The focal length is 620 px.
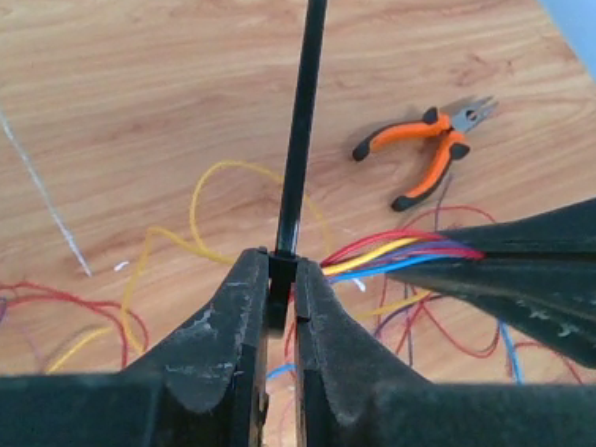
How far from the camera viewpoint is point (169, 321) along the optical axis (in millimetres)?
372

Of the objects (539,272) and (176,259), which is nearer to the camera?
(539,272)

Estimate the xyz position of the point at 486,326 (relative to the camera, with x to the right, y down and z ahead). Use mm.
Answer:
(137, 75, 458)

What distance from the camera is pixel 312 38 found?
15.0cm

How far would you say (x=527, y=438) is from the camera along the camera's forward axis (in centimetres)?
3.4

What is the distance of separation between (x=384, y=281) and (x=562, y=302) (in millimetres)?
274

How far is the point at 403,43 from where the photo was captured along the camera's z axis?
0.553 metres

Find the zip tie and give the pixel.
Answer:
[310, 30]

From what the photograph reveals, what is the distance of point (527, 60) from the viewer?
0.610 meters

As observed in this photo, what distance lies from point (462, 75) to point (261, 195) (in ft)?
0.819

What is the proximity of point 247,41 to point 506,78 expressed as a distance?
26.0 cm

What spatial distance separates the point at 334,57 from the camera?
0.513m

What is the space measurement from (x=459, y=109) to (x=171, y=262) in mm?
299

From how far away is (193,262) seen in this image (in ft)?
1.286

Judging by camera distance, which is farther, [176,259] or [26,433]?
[176,259]

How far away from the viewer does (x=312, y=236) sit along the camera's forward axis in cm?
43.4

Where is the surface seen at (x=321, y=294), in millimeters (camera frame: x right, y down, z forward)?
(4, 13, 117)

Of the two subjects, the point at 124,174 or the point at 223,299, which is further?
the point at 124,174
